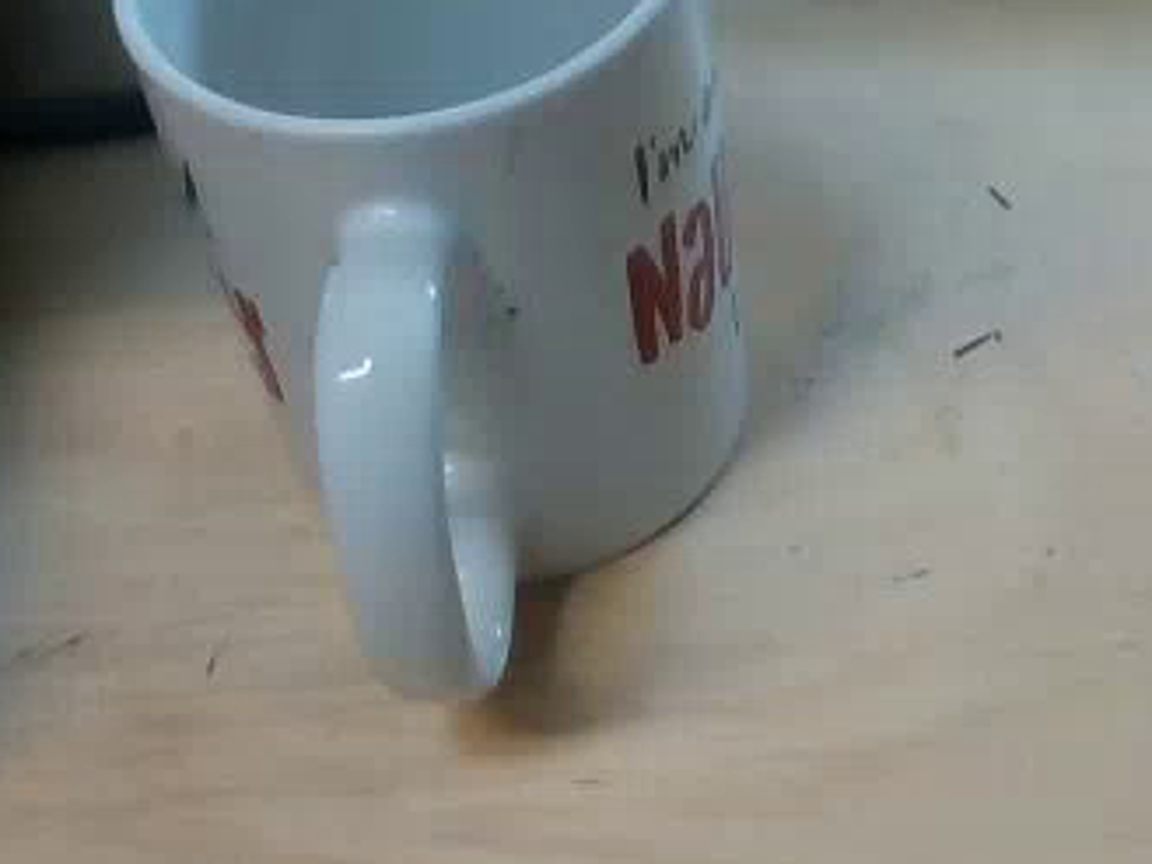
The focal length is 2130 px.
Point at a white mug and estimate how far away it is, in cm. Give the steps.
Position in the image: (425, 57)
Edge pixels: (226, 283), (731, 232)
Span in pixels = √((731 − 226)² + (283 − 232)²) = 508 px
True span ≈ 7.5 cm
Distance from the camera = focal length × true span ÷ span in pixels = 2130 × 7.5 ÷ 508 = 31.4 cm
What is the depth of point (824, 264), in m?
0.386
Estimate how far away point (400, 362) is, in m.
0.271
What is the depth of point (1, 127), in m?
0.420
